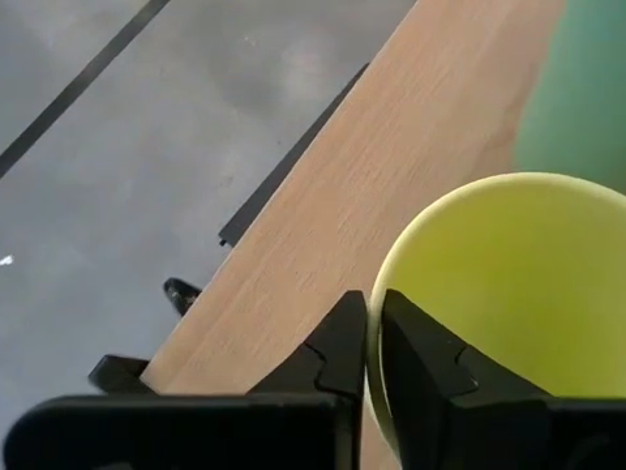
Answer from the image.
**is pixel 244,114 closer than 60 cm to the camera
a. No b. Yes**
a

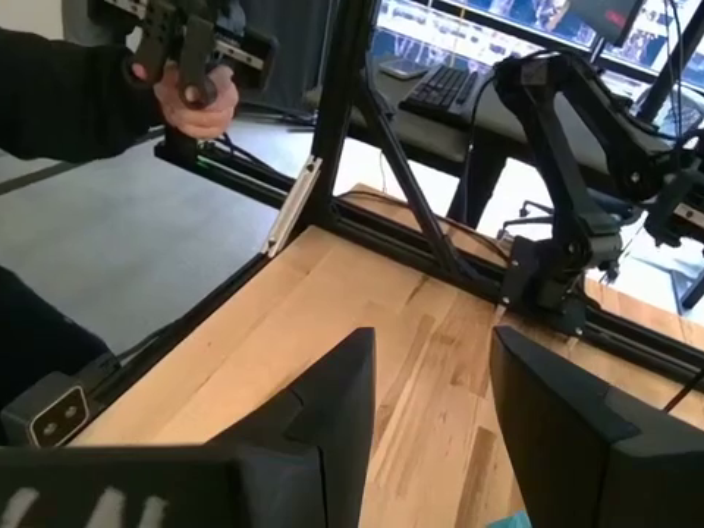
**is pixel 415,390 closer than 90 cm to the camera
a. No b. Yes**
b

